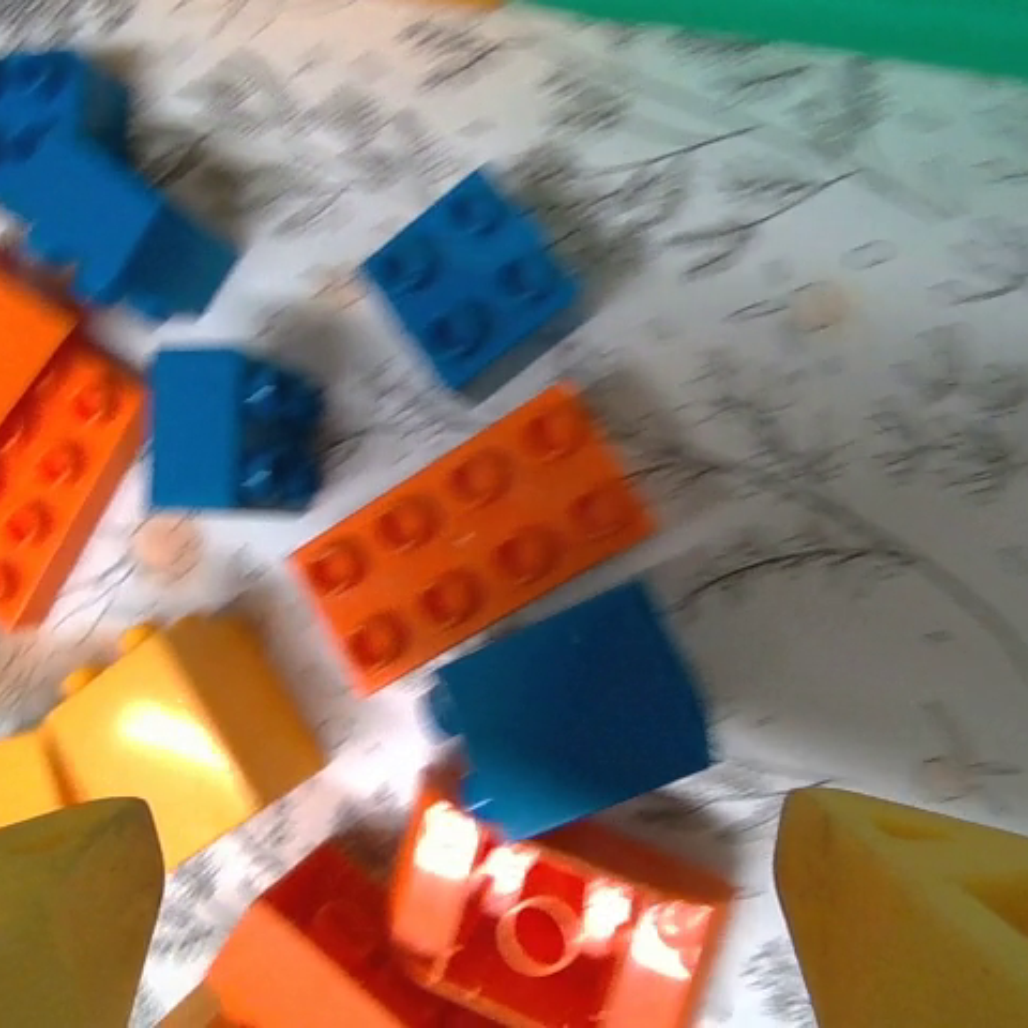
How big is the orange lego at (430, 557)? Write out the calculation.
Actual size ≈ 6.1 cm
Opposite edges: (325, 617), (612, 454)
Size in the image = √((612 − 325)² + (617 − 454)²) = 330 px
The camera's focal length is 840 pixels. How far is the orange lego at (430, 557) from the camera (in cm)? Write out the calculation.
Distance = focal length × actual size ÷ size in the image = 840 × 6.1 ÷ 330 = 15.5 cm
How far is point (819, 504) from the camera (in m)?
0.156
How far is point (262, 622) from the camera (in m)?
0.185
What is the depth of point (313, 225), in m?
0.184
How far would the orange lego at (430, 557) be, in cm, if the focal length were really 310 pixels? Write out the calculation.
Distance = focal length × actual size ÷ size in the image = 310 × 6.1 ÷ 330 = 5.7 cm
